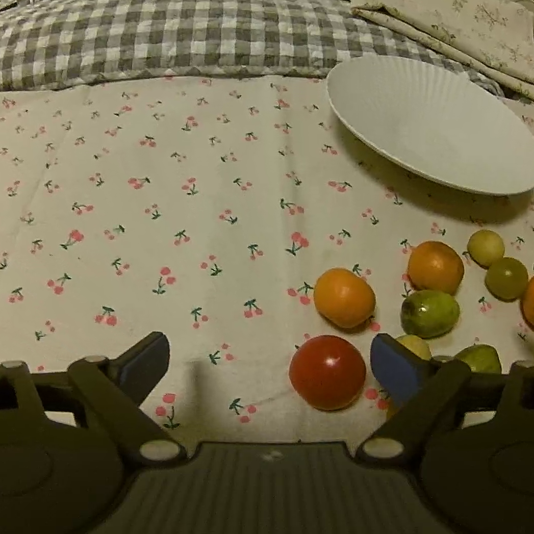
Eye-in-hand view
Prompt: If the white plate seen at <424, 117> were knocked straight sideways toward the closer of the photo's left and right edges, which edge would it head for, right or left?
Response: Right

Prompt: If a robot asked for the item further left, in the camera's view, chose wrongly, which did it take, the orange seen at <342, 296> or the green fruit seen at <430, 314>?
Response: The green fruit

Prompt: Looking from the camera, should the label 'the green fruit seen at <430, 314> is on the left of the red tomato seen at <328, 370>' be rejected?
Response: Yes

